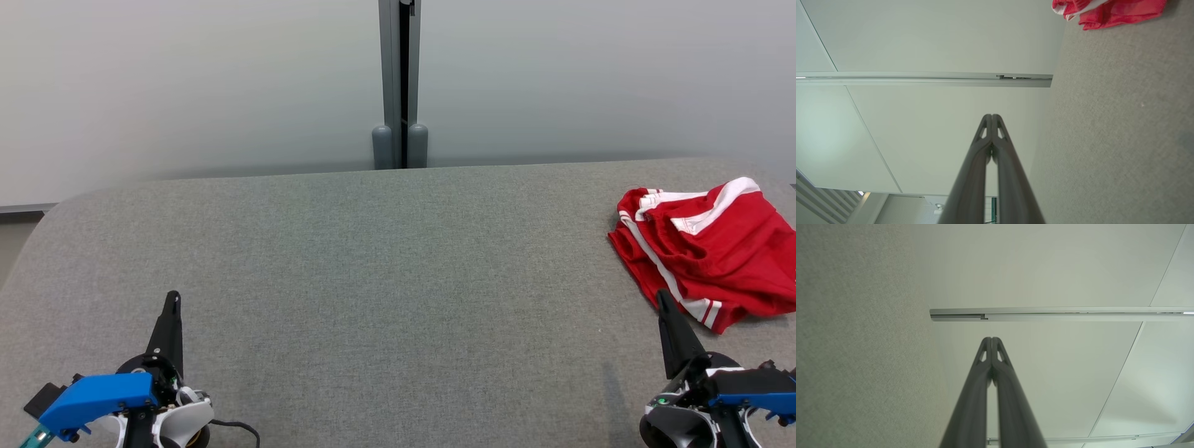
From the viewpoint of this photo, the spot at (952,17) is 566 millimetres away.
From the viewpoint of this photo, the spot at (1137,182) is 142 millimetres away.
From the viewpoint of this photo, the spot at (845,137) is 920 millimetres away.
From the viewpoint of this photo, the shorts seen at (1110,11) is 168 millimetres away.
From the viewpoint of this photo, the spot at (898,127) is 874 millimetres away.
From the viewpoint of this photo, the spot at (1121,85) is 162 millimetres away.
